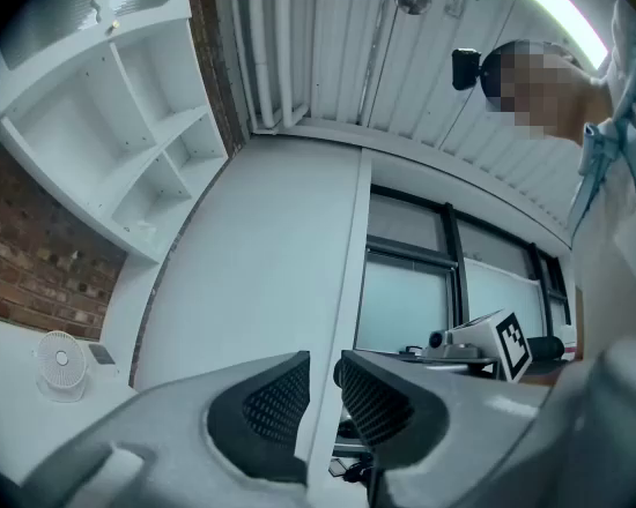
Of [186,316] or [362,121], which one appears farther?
[362,121]

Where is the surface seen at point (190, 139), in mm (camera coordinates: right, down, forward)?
(-675, -611, 728)

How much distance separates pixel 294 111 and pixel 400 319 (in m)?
1.87

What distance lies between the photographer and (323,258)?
96.4 cm

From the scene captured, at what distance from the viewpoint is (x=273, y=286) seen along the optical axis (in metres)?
0.88

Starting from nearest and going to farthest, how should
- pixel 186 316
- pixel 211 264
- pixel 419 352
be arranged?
pixel 186 316 < pixel 211 264 < pixel 419 352

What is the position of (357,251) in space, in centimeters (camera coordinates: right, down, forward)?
(22.6, -1.8, 97.4)

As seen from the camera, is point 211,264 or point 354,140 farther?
point 354,140

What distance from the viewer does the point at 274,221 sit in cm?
106.1

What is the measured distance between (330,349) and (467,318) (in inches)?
45.55

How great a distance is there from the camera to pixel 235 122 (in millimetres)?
1197

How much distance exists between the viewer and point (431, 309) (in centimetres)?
118.5

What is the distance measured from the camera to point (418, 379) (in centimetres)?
6.0

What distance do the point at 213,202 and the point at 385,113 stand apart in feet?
5.25

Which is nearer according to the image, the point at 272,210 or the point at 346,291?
the point at 346,291

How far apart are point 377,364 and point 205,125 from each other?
41.51 inches

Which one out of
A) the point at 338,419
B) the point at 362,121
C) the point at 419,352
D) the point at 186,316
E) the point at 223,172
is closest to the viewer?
the point at 338,419

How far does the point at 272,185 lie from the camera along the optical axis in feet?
3.93

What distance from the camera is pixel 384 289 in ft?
4.06

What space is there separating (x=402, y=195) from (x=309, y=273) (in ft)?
4.56

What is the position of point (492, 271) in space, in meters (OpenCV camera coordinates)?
(1.871, 0.162, 1.375)

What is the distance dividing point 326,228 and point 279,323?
23.93 inches

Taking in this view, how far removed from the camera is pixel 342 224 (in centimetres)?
107.2
